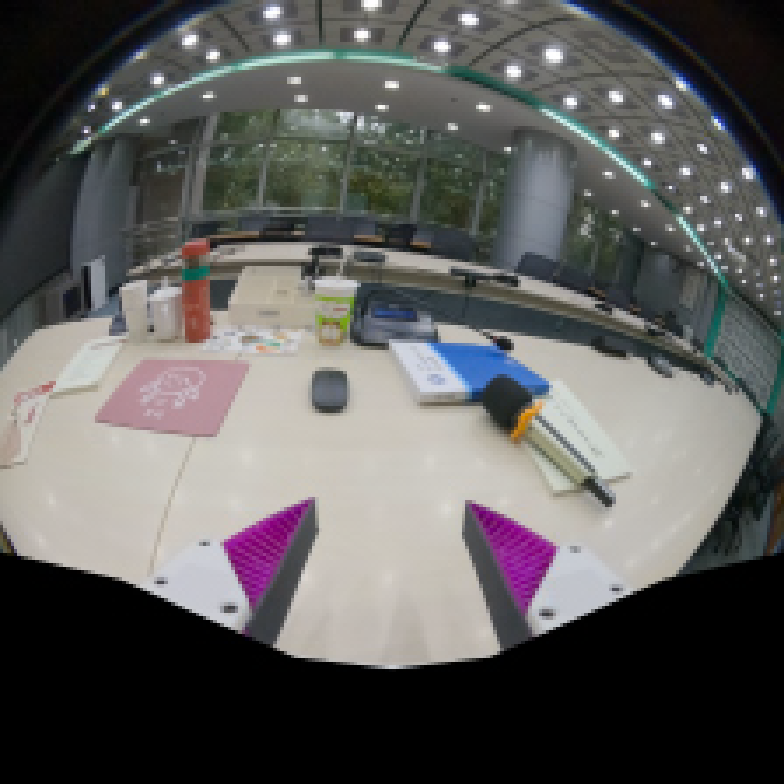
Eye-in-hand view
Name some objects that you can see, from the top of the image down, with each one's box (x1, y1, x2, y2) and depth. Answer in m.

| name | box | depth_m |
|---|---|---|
| red bottle | [182, 238, 210, 343] | 0.481 |
| microphone | [301, 245, 343, 280] | 0.686 |
| beige storage box | [228, 266, 315, 329] | 0.698 |
| microphone | [452, 266, 518, 287] | 1.758 |
| white and green cup | [315, 276, 357, 346] | 0.562 |
| white mug | [150, 287, 182, 340] | 0.507 |
| sticker sheet | [203, 326, 304, 357] | 0.613 |
| blue and white book | [388, 340, 550, 402] | 0.553 |
| pink mouse pad | [94, 360, 248, 438] | 0.401 |
| black computer mouse | [312, 368, 346, 413] | 0.476 |
| microphone | [483, 374, 616, 508] | 0.444 |

